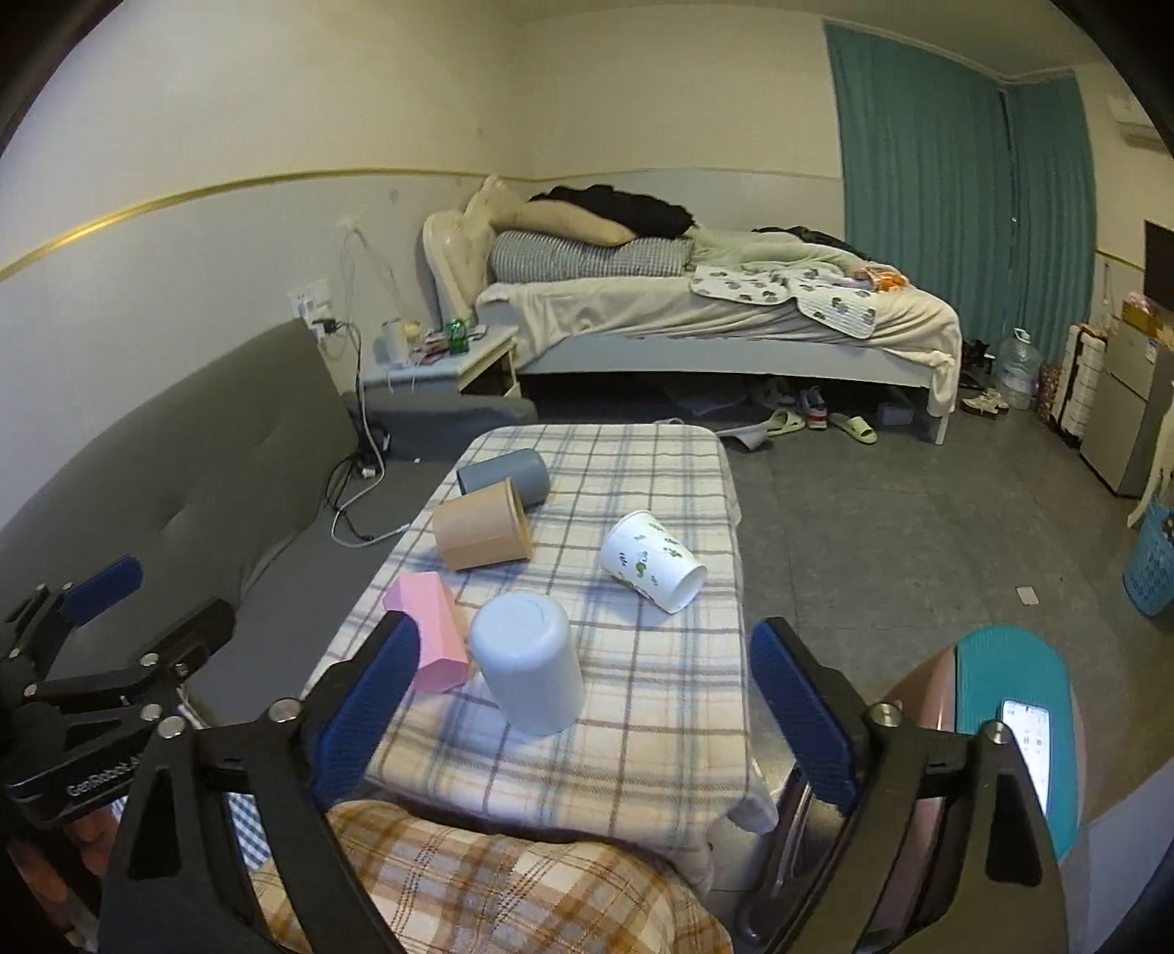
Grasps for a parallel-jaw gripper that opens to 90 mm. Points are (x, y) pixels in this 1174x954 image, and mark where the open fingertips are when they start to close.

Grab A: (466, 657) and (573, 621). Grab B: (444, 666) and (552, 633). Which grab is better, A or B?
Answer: A

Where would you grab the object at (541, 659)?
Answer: [[464, 671], [586, 633]]

